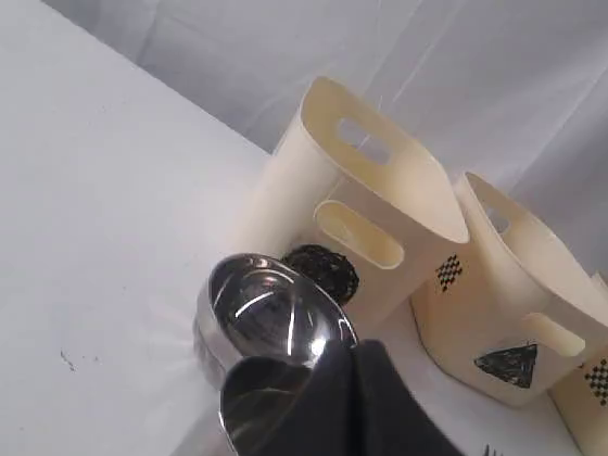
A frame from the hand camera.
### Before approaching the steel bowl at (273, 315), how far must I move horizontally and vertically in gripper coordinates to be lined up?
The gripper should go 5.3 cm left and 11.2 cm down.

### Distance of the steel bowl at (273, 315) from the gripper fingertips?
My estimate: 26.3 cm.

